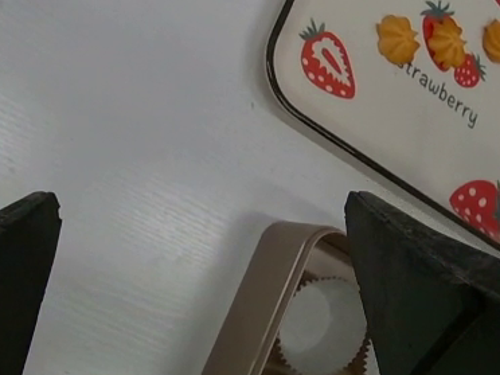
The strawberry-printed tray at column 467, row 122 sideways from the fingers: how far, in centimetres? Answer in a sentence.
The side offset from the fingertips to the strawberry-printed tray at column 467, row 122 works out to 23.2 cm right.
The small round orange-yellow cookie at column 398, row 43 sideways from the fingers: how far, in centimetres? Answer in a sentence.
The side offset from the fingertips to the small round orange-yellow cookie at column 398, row 43 works out to 15.5 cm right.
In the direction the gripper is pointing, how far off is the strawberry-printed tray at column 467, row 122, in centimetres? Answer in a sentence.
Looking down the gripper's axis, the fingertips are behind the strawberry-printed tray at column 467, row 122 by 23.5 cm.
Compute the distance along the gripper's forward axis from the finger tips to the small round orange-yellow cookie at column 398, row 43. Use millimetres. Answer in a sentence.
The fingertips would come level with the small round orange-yellow cookie at column 398, row 43 after a forward move of 260 mm.
